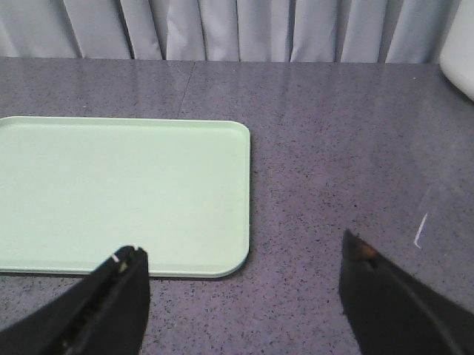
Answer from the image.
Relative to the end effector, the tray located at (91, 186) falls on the left.
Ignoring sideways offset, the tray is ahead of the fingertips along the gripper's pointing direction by 11.7in.
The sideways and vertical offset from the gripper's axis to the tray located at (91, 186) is 6.8in left and 3.9in down.
